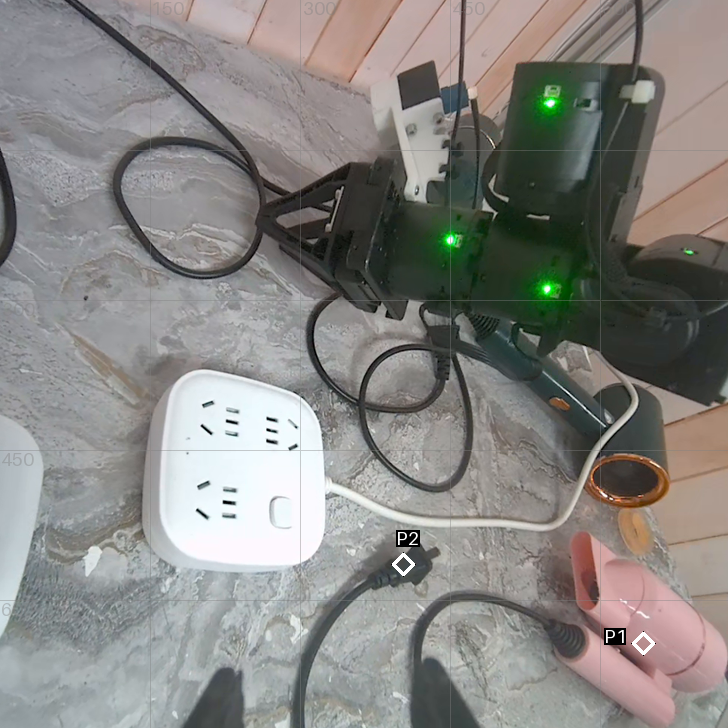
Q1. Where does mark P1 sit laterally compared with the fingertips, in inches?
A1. 10.1 inches to the right

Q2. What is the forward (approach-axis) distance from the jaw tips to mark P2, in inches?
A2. 7.1 inches

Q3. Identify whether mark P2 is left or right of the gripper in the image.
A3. right

